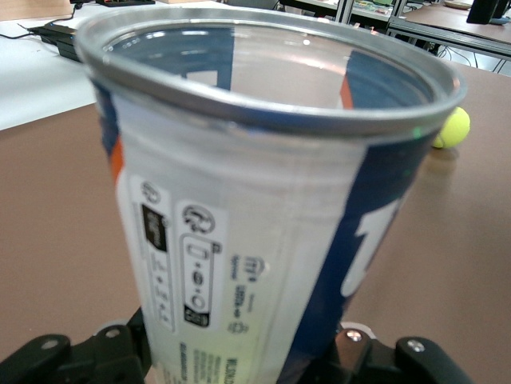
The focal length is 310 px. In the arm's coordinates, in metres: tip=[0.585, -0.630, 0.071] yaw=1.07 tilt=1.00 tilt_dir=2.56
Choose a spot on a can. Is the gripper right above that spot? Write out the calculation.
Can: pixel (268, 135)
Where the gripper would land: (230, 373)
Error right in the image ≈ -0.002 m
Error up in the image ≈ -0.042 m (measured in the arm's xy plane; from this camera angle, the point appears above the landing spot)
Image right, in the arm's axes = (cos(yaw), sin(yaw)) = (cos(1.07), sin(1.07)) = (0.480, 0.877)
Image up, in the arm's axes = (-sin(yaw), cos(yaw)) = (-0.877, 0.480)
Move = error right × image right + error up × image up = -0.002 × (0.480, 0.877) + (-0.042) × (-0.877, 0.480) = (0.036, -0.022) m
New position = tip + move = (0.585, -0.630) + (0.036, -0.022) = (0.621, -0.652) m
Length of the move = √(0.036² + (-0.022)²) = 0.042 m
Lined up (within 0.02 m)? 0.042 ≥ 0.02, so no
